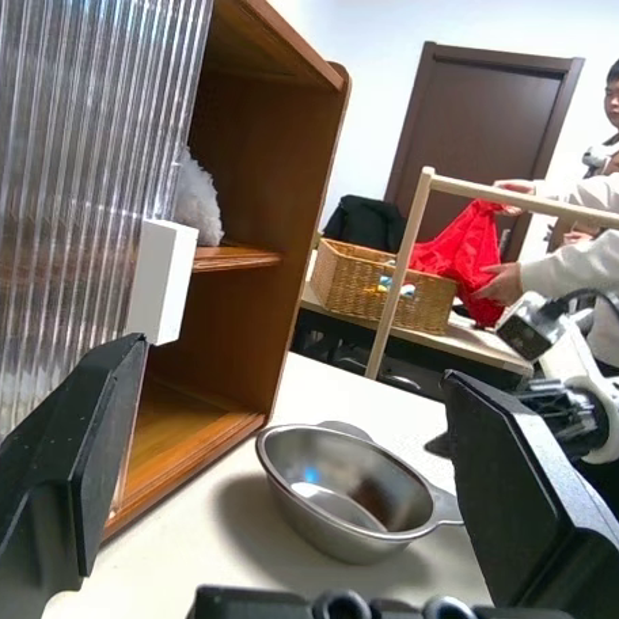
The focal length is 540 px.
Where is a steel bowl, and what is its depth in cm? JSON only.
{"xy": [357, 502], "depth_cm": 43.6}
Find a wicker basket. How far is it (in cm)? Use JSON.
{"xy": [348, 270], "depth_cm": 113.9}
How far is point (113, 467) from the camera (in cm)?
8.9
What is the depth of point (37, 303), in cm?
21.9
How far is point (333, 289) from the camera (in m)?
1.16
